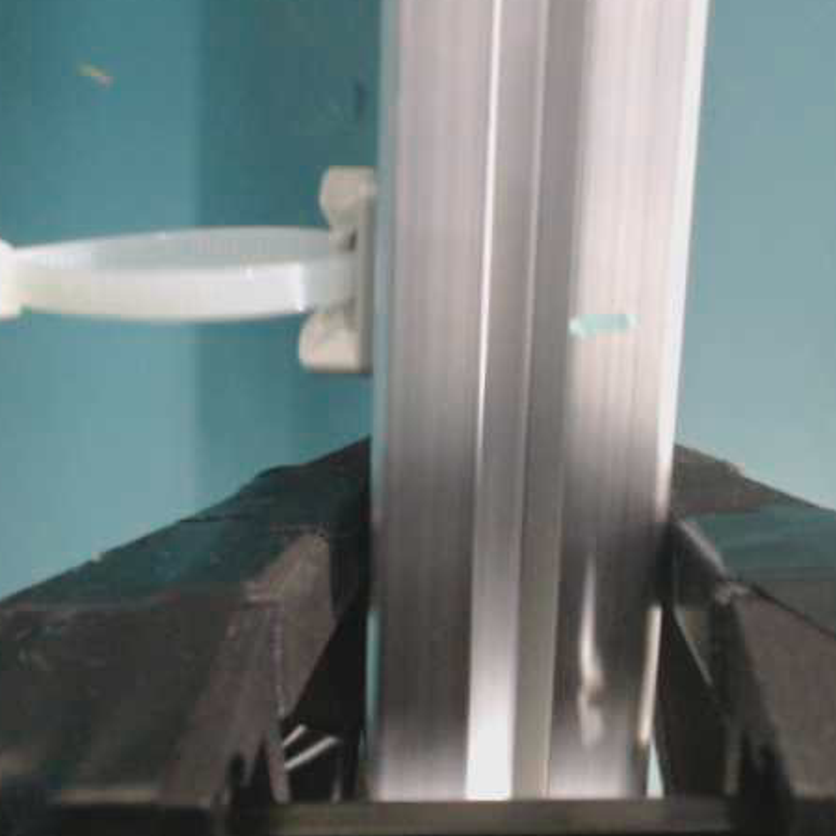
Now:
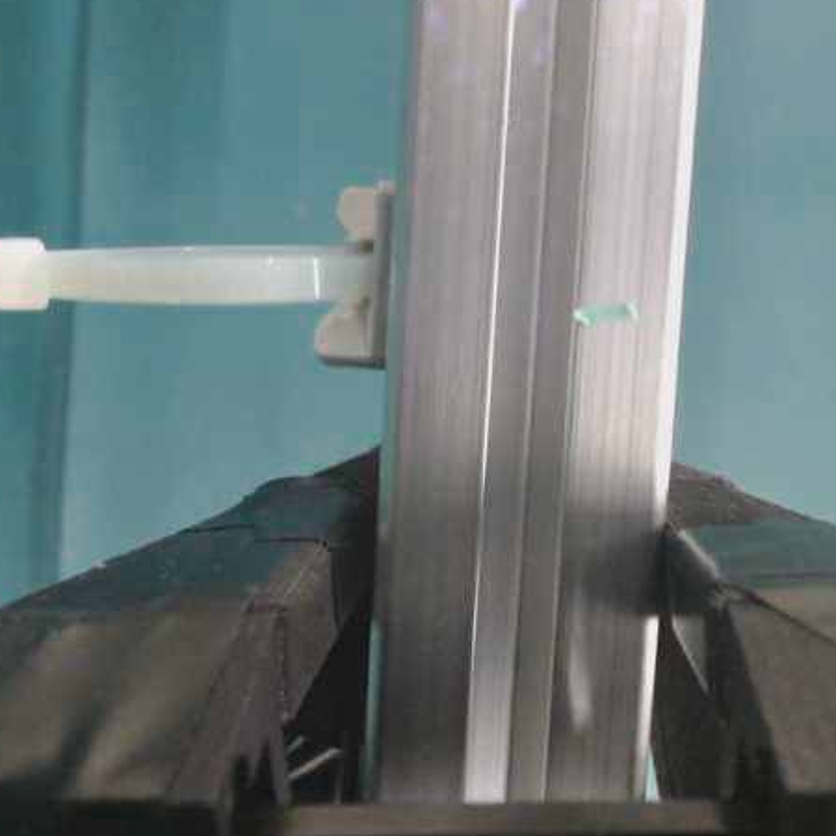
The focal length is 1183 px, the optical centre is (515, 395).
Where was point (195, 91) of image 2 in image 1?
out of view
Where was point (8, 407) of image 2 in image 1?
out of view
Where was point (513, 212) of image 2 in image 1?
moved
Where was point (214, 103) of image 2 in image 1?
out of view
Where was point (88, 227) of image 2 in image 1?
out of view
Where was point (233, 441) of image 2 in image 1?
out of view
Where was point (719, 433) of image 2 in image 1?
out of view
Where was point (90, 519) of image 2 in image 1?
out of view
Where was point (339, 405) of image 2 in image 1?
[184, 386]
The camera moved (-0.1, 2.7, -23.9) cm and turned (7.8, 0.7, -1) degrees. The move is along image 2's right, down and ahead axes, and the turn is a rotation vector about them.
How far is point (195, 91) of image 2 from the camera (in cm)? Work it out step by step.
Match in image 1: out of view, so can't triangulate
Estimated depth ≈ 47.8 cm
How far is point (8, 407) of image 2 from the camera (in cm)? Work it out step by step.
Match in image 1: out of view, so can't triangulate
Estimated depth ≈ 48.2 cm
